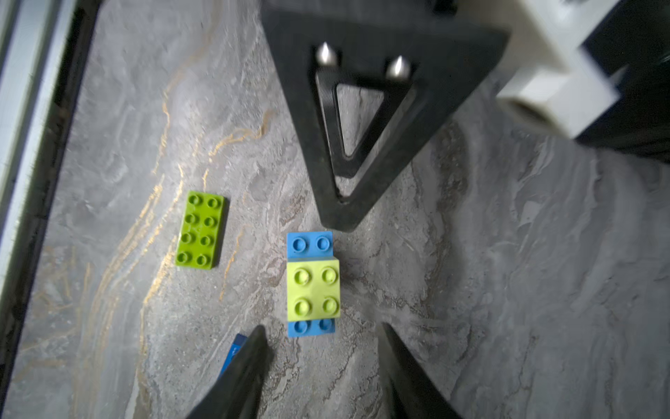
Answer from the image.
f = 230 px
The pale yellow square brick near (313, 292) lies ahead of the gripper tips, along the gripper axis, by 43mm.
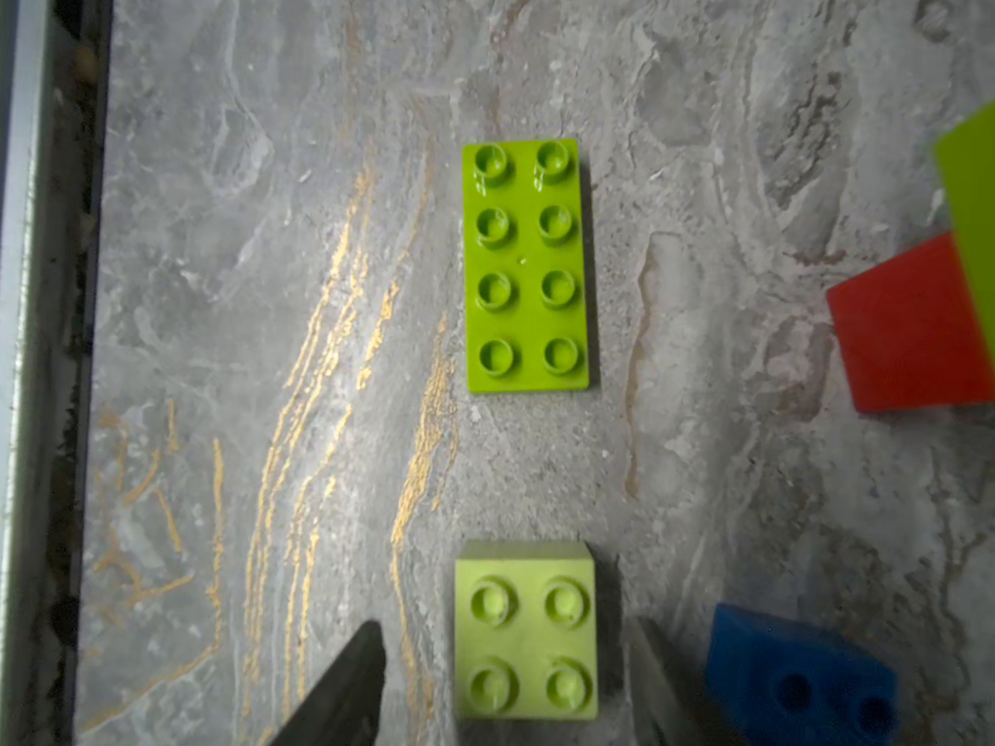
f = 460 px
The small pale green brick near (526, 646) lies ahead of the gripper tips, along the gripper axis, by 6mm.
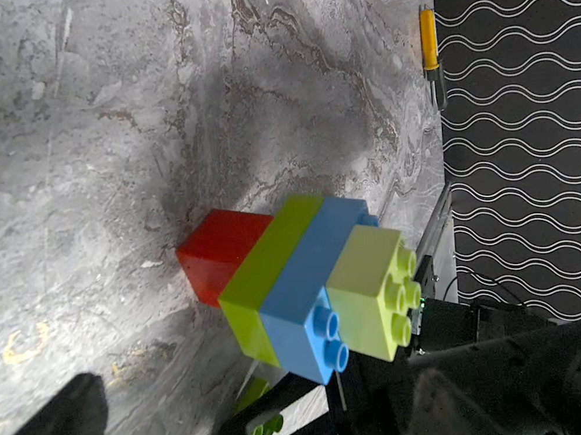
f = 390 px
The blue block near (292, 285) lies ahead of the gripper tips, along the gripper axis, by 51mm.
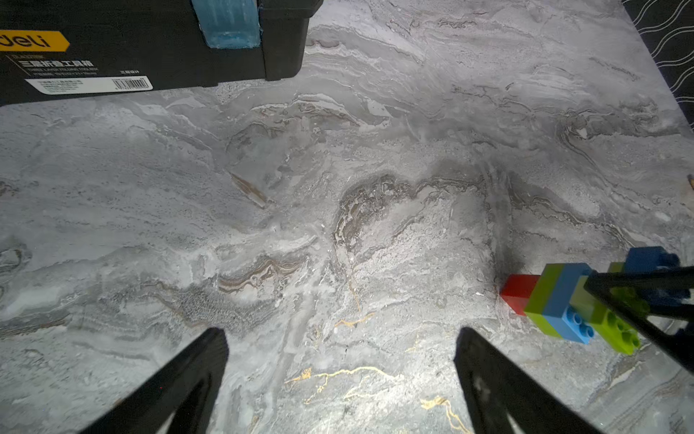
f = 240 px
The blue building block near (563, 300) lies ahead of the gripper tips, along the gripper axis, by 102mm.
